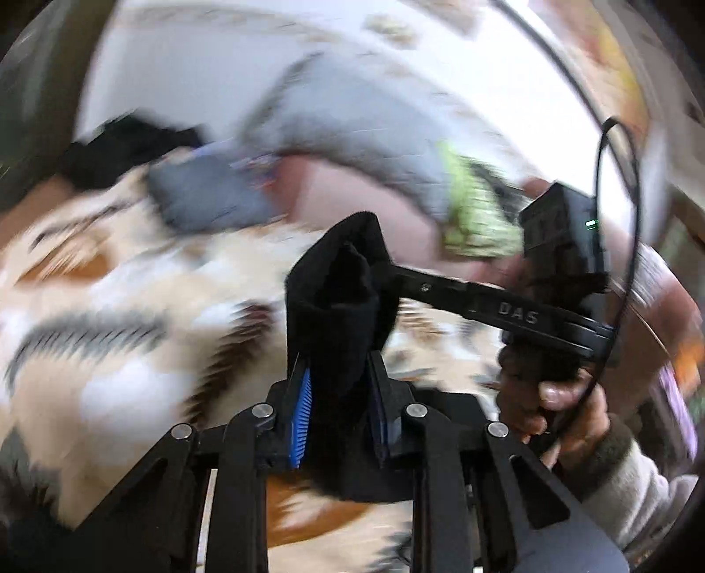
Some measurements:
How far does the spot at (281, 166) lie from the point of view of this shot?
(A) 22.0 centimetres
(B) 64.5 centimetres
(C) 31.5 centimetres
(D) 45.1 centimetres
(B)

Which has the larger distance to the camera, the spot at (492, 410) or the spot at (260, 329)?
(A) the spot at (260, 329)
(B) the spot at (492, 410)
(B)

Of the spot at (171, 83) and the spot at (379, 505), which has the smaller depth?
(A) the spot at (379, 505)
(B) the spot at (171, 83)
(A)

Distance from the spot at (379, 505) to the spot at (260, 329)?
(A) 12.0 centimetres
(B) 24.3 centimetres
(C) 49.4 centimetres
(B)

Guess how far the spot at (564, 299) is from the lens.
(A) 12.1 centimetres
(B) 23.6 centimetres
(A)

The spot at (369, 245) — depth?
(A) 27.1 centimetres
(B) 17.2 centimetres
(B)

